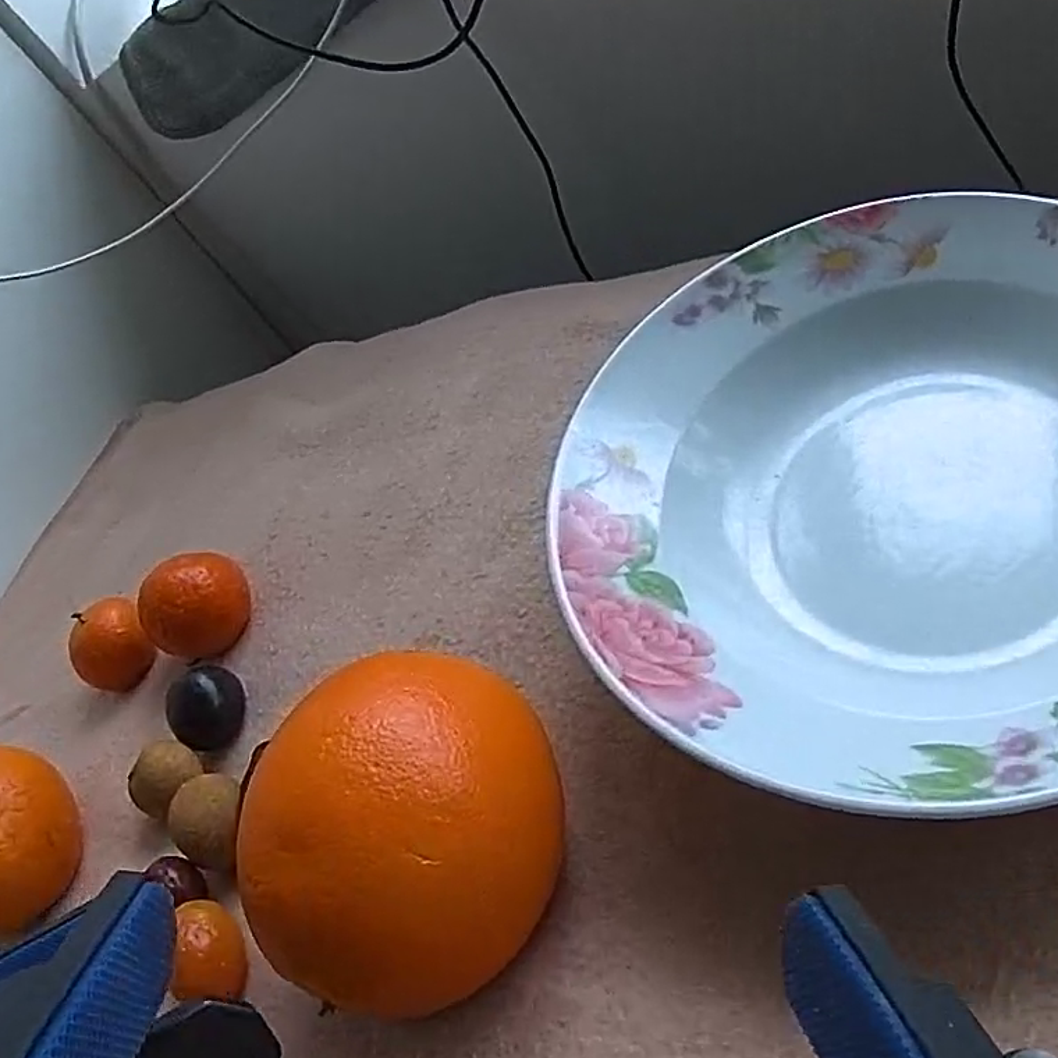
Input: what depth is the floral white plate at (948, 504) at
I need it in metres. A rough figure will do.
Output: The estimated depth of the floral white plate at (948, 504) from the camera is 0.17 m.
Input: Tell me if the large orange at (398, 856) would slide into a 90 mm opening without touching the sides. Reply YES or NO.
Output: YES
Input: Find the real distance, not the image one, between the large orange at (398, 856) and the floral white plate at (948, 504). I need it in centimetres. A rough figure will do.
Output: distance from the large orange at (398, 856) to the floral white plate at (948, 504) is roughly 14 cm
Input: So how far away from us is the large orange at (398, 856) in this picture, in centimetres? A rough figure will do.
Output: The range from the camera to the large orange at (398, 856) is 14 cm.
